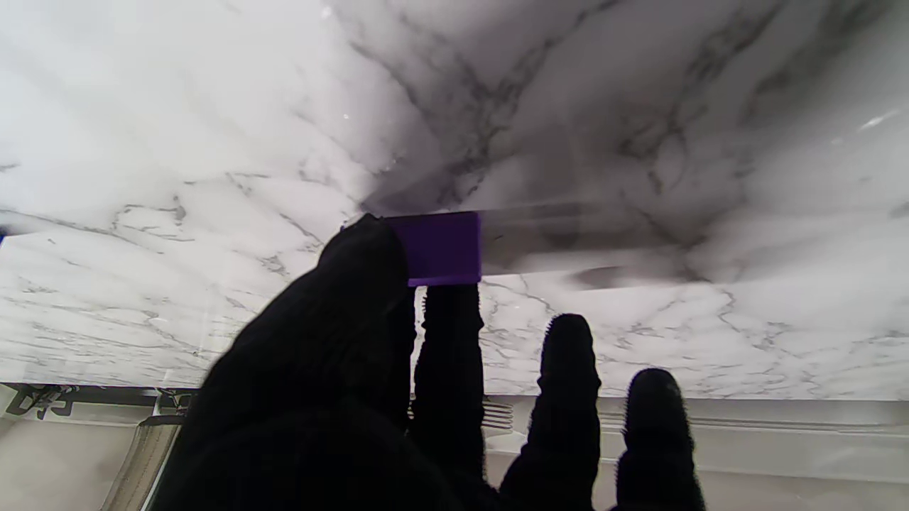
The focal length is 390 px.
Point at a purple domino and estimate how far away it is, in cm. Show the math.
Pixel: (442, 248)
Edges: (431, 214), (436, 285)
Apparent size = sqrt((436 - 431)^2 + (285 - 214)^2) = 71 px
True size ≈ 2.1 cm
Depth = focal length * true size / apparent size = 390 * 2.1 / 71 = 11.5 cm
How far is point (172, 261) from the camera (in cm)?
15.6
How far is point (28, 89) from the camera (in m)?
0.078
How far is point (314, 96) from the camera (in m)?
0.077
